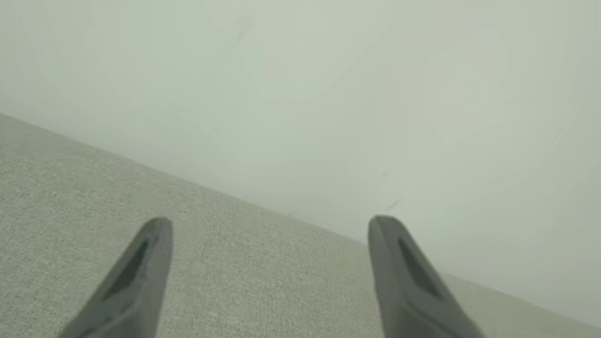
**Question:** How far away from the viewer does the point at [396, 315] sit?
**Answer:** Roughly 8.9 centimetres.

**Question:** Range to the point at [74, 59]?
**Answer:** I'd say 56.7 centimetres.

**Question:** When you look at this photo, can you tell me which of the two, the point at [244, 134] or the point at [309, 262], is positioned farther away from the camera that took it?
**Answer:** That would be the point at [244, 134].

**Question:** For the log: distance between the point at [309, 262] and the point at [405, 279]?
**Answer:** They're about 33.1 centimetres apart.

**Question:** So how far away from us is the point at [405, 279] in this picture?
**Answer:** About 8.9 centimetres.

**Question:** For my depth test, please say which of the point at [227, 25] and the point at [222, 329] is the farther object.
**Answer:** The point at [227, 25], by depth.

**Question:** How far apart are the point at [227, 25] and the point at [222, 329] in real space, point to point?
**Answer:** 38.4 centimetres or so.

